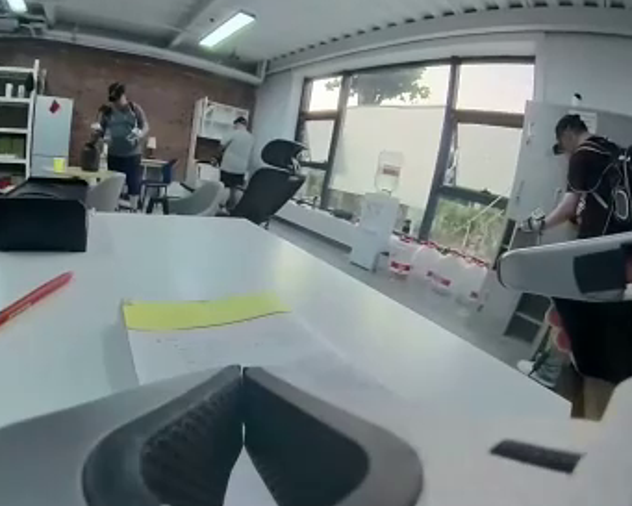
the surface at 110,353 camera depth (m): 0.18
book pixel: 204,321
